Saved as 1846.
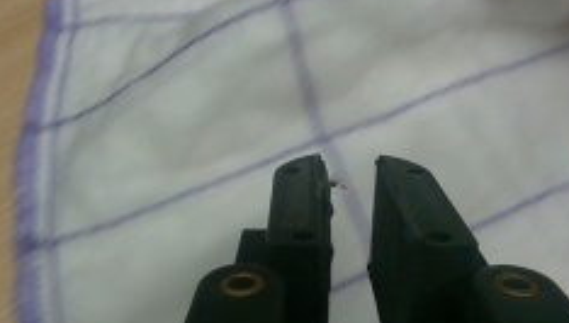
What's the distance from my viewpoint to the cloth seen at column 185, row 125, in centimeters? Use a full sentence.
The cloth seen at column 185, row 125 is at a depth of 17.5 cm.
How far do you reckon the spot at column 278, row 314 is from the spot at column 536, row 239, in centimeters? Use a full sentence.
The straight-line distance between the spot at column 278, row 314 and the spot at column 536, row 239 is 10.4 cm.
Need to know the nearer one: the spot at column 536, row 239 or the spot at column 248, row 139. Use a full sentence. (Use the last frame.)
Of the spot at column 536, row 239 and the spot at column 248, row 139, the shallower in depth is the spot at column 536, row 239.
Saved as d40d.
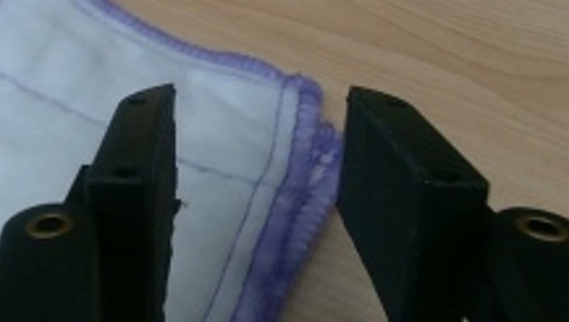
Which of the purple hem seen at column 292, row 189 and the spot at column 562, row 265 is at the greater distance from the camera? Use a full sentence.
Depth comparison of the purple hem seen at column 292, row 189 and the spot at column 562, row 265: the farther is the purple hem seen at column 292, row 189.
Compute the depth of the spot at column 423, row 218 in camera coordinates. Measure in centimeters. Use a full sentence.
Looking through the camera, the spot at column 423, row 218 is about 7.4 cm away.
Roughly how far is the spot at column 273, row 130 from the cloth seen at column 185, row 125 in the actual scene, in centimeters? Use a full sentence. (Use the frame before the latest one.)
The straight-line distance between the spot at column 273, row 130 and the cloth seen at column 185, row 125 is 2.9 cm.
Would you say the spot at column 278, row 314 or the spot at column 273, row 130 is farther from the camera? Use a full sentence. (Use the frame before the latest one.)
Measured from the camera, the farther of the spot at column 278, row 314 and the spot at column 273, row 130 is the spot at column 273, row 130.
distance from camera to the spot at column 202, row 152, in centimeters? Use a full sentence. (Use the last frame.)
Measured from the camera, the spot at column 202, row 152 is 16.5 cm away.
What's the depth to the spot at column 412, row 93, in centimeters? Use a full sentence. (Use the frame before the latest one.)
The spot at column 412, row 93 is at a depth of 17.2 cm.
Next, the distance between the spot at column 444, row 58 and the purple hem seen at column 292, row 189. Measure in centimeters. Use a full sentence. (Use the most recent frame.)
Measured point to point, the spot at column 444, row 58 and the purple hem seen at column 292, row 189 are 7.2 cm apart.
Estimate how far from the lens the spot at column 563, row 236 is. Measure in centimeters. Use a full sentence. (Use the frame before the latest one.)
Seen from the camera, the spot at column 563, row 236 lies at a depth of 14.1 cm.
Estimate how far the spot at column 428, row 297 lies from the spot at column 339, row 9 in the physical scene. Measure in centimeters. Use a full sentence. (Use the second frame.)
The spot at column 428, row 297 lies at a distance from the spot at column 339, row 9 of about 14.0 cm.
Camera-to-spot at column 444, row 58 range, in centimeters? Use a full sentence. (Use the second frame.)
From the lens, the spot at column 444, row 58 is about 19.2 cm away.
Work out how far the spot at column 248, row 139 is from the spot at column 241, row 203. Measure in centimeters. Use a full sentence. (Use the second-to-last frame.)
The distance from the spot at column 248, row 139 to the spot at column 241, row 203 is 2.3 cm.
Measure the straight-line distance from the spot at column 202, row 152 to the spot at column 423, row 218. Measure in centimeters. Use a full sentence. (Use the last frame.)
A straight line from the spot at column 202, row 152 to the spot at column 423, row 218 would be 10.0 cm long.
